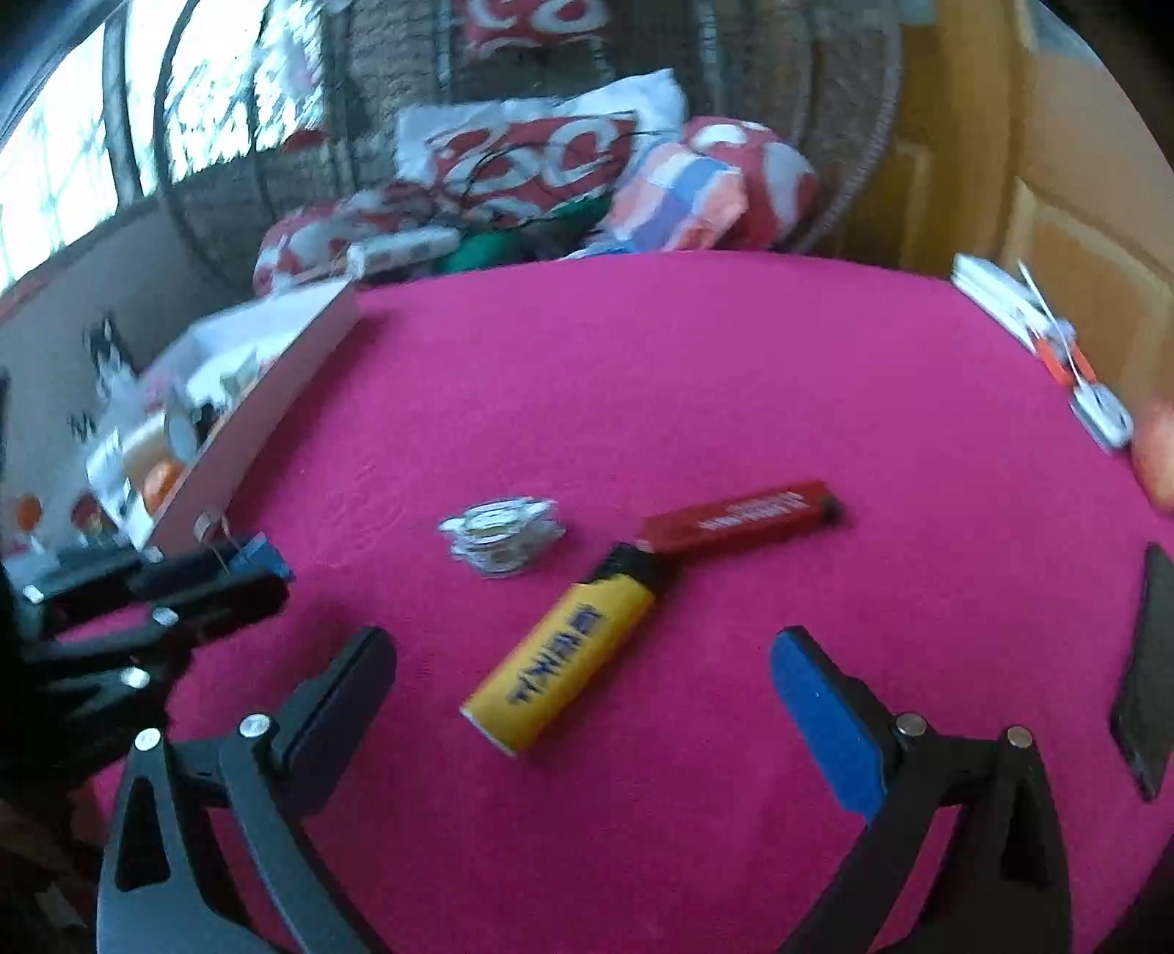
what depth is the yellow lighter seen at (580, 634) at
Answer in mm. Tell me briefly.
From the lens, the yellow lighter seen at (580, 634) is about 132mm away.
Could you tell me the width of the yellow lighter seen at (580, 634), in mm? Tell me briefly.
The real-world width of the yellow lighter seen at (580, 634) is close to 24mm.
